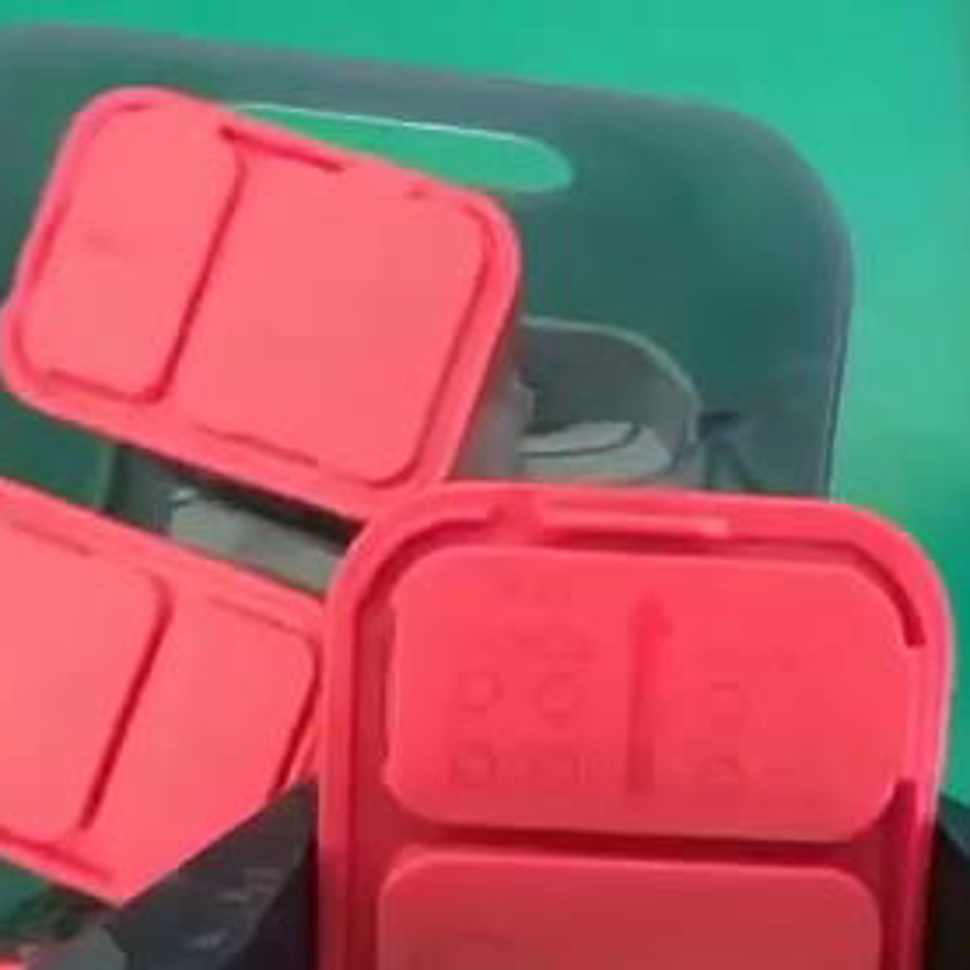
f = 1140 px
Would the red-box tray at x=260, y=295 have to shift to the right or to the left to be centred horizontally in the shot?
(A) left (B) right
(B)

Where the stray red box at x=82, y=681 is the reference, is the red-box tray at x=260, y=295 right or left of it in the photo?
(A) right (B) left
(A)

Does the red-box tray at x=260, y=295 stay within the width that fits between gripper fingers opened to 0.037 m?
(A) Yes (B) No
(B)

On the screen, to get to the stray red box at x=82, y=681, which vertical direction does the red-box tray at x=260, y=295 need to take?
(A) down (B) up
(A)

